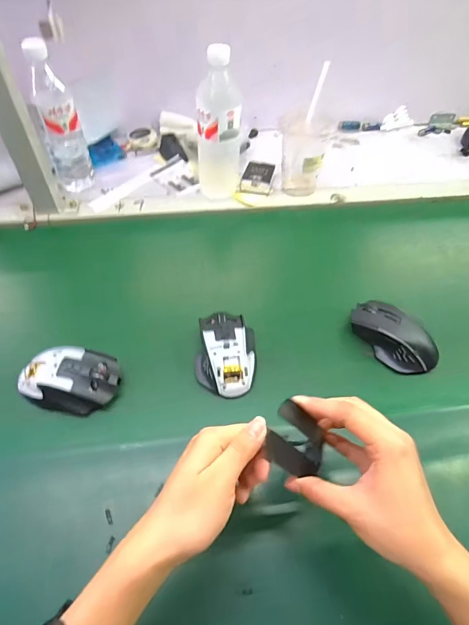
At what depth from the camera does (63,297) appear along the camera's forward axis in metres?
0.908

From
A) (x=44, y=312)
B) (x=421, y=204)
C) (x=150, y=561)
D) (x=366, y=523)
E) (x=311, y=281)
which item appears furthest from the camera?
(x=311, y=281)

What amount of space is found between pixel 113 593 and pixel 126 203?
582 millimetres

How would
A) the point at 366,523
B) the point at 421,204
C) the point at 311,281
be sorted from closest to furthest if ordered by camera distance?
the point at 366,523, the point at 421,204, the point at 311,281

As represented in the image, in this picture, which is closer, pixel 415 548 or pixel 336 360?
pixel 415 548

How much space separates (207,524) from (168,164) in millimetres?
663

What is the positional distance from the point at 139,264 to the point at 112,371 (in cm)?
56.6

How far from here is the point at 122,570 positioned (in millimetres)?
240

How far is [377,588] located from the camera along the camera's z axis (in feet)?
1.095

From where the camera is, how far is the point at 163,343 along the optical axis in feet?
3.513

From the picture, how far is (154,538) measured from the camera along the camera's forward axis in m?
0.248

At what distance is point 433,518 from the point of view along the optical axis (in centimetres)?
26.8

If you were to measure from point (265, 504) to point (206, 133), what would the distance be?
0.524 meters

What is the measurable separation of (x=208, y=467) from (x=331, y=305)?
2.664 feet

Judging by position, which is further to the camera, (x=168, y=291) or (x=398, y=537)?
(x=168, y=291)

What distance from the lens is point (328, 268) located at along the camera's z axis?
98.5 centimetres

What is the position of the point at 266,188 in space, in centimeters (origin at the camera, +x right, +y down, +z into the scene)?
(5.7, -22.0, 68.0)

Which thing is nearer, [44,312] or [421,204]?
[421,204]

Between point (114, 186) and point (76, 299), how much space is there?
1.109 ft

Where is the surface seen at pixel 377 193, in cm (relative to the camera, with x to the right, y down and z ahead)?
(25.7, -21.5, 69.0)

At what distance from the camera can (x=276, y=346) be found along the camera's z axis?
1.079 meters

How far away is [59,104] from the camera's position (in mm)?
589

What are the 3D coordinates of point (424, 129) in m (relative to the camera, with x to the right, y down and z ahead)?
(0.429, -0.414, 0.865)
